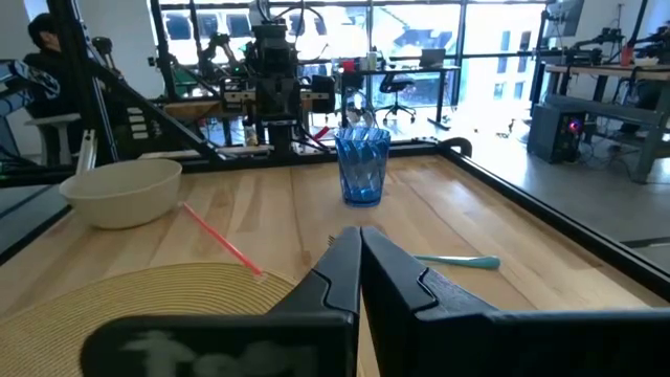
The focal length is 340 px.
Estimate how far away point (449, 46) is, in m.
4.463
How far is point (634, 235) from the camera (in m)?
2.025
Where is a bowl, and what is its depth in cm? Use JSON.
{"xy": [121, 204], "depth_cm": 47.7}
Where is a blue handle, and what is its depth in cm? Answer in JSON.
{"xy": [477, 262], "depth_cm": 39.8}
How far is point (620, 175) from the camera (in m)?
2.899
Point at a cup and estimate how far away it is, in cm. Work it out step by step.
Position in the image: (361, 141)
Edges: (362, 127), (362, 206)
Span in pixels = 206 - 127 = 79 px
True span ≈ 13.1 cm
Depth = focal length * true span / span in pixels = 340 * 13.1 / 79 = 56.4 cm
